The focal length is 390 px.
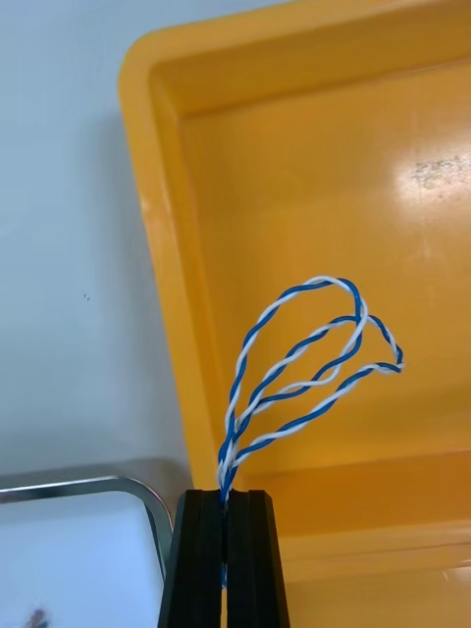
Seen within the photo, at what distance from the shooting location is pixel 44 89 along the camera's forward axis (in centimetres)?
27.0

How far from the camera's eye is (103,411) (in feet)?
0.984

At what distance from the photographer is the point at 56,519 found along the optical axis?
309mm

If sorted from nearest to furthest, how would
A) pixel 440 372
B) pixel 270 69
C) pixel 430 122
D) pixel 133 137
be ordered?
pixel 133 137
pixel 270 69
pixel 430 122
pixel 440 372

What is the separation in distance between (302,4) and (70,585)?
0.435 m

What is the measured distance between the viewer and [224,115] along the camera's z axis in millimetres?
265

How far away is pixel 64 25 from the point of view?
0.866 feet

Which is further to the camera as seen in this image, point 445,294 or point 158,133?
point 445,294

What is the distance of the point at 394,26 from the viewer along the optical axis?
8.18 inches

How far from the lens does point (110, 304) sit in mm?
288

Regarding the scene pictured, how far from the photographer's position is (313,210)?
26.9 cm

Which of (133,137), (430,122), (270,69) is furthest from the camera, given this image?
(430,122)

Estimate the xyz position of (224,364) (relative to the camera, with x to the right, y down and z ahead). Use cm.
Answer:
(-0.2, 3.7, 28.5)

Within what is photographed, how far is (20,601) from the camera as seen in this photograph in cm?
32.3

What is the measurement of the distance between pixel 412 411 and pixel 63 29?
366mm

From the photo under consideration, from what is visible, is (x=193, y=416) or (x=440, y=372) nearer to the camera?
(x=193, y=416)

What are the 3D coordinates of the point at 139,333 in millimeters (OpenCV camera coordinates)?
(-65, 15, 290)

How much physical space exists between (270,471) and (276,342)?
0.100 metres

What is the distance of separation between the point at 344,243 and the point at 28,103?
24.5cm

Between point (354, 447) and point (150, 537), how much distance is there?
176 millimetres

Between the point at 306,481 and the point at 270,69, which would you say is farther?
the point at 306,481

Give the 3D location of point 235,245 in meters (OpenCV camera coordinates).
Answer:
(0.006, -0.048, 0.276)
